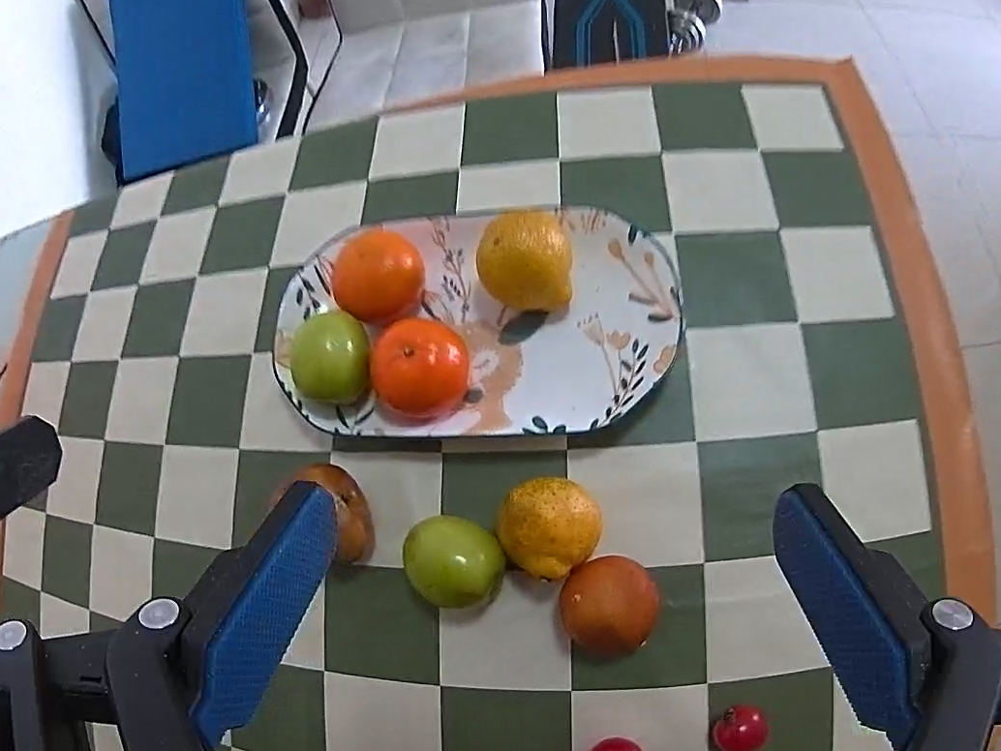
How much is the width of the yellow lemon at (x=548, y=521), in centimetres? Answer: Approximately 5.5 cm.
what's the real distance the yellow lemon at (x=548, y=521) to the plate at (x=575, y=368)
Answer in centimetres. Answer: Approximately 10.9 cm.
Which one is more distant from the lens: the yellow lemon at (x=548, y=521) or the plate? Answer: The plate.
